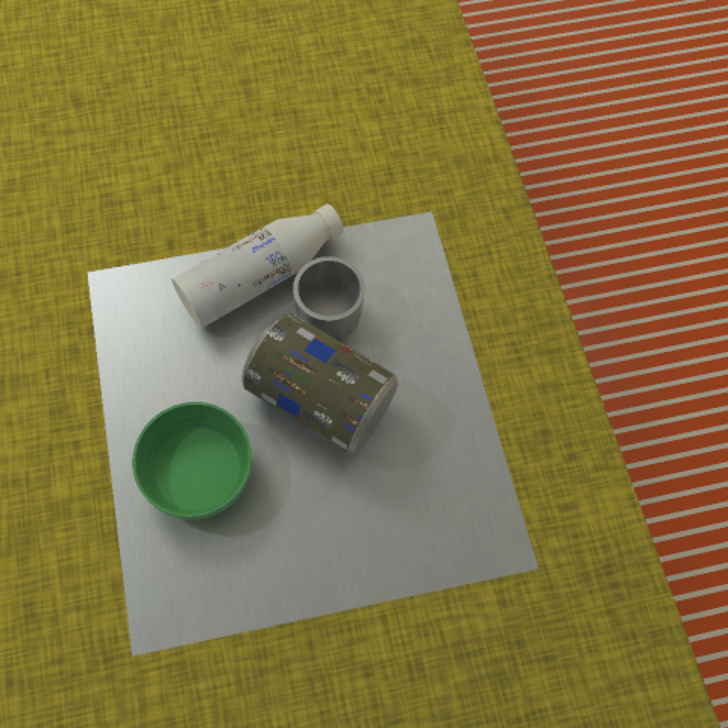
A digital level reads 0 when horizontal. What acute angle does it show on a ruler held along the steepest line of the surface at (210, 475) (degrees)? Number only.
0
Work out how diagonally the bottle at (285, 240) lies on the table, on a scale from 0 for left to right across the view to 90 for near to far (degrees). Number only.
35
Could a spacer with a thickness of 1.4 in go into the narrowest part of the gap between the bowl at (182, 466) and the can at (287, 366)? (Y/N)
N
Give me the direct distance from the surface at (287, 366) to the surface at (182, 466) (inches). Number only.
4.9
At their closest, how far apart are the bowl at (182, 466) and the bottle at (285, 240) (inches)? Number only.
3.0
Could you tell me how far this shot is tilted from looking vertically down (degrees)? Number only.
23
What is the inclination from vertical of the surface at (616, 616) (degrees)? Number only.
90
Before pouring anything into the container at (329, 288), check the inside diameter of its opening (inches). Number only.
2.1
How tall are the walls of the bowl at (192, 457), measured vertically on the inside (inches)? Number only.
1.2
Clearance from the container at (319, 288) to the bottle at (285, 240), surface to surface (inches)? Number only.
0.4
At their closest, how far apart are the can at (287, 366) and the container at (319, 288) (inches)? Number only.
0.2
